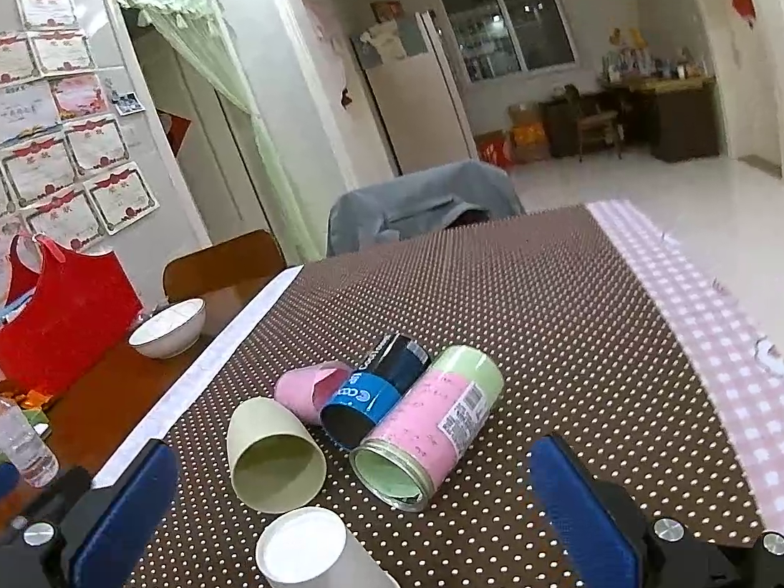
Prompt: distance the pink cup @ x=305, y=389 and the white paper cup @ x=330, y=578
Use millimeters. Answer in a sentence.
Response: The direct distance between the pink cup @ x=305, y=389 and the white paper cup @ x=330, y=578 works out to 230 millimeters.

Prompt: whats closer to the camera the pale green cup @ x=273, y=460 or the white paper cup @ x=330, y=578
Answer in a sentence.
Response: In the comparison between the pale green cup @ x=273, y=460 and the white paper cup @ x=330, y=578, the closer to the camera is the white paper cup.

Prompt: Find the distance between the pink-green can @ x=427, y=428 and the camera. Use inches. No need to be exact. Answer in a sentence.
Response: The range from the camera to the pink-green can @ x=427, y=428 is 12 inches.

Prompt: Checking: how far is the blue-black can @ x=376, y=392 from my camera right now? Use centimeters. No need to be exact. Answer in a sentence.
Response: The camera sees the blue-black can @ x=376, y=392 at a depth of 37 centimeters.

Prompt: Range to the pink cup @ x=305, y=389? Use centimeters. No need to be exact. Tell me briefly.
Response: The depth of the pink cup @ x=305, y=389 is 42 centimeters.

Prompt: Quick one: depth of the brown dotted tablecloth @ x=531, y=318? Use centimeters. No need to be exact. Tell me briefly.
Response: The depth of the brown dotted tablecloth @ x=531, y=318 is 48 centimeters.

